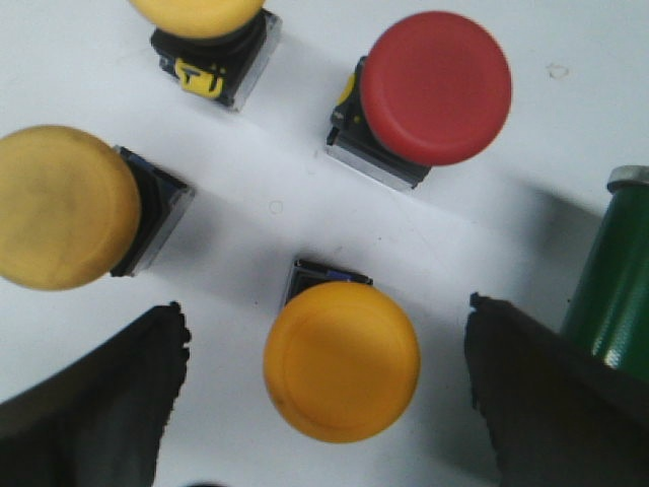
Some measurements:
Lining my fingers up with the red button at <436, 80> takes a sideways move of 0.03m right.
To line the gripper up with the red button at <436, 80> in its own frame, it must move 0.06m up.
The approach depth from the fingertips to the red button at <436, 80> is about 0.03m.
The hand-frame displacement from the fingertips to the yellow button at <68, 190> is 0.06m left, 0.04m up and 0.01m forward.
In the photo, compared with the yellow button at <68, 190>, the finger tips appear lower.
